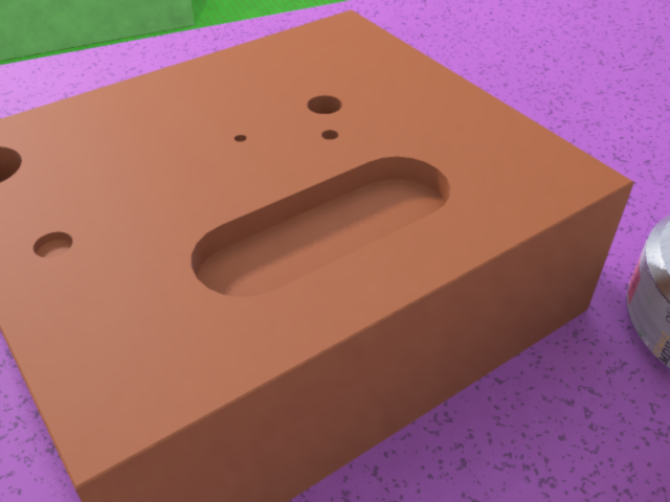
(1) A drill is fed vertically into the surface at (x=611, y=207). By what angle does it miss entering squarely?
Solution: 90 deg
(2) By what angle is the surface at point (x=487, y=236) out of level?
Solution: 0 deg
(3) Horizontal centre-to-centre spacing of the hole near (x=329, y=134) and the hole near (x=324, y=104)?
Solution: 0.02 m
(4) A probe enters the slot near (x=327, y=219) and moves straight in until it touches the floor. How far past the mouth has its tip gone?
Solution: 0.01 m
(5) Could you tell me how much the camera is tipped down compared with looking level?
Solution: 43 deg
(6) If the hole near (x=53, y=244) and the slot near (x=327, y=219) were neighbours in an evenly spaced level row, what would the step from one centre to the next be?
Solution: 0.09 m
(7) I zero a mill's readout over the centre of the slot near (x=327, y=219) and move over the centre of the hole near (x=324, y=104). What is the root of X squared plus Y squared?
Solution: 0.07 m
